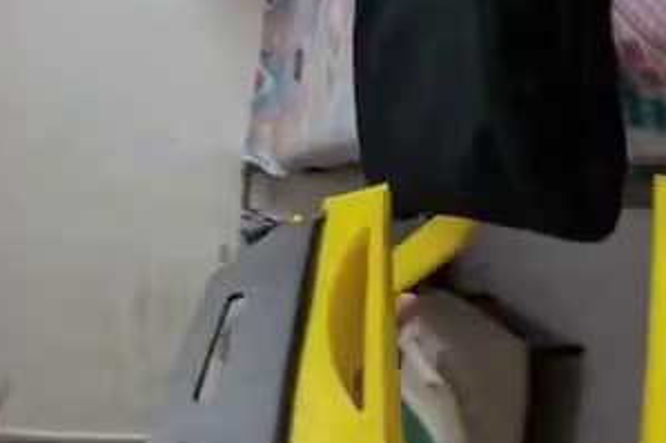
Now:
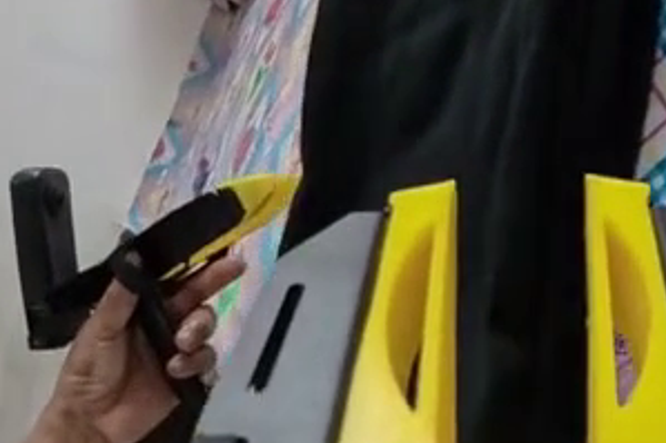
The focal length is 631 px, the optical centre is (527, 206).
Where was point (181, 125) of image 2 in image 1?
[273, 54]
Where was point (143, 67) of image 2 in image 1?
[223, 11]
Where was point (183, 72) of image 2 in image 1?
[262, 5]
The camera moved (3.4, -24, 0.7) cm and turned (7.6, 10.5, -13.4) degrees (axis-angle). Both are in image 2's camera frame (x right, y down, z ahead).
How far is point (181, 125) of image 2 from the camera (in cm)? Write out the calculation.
Same point in image 1: (273, 54)
Lens distortion: too large to triangulate
Depth by eye ≈ 205.2 cm
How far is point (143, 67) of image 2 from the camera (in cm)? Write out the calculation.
Same point in image 1: (223, 11)
Lens distortion: too large to triangulate
Depth by eye ≈ 200.2 cm
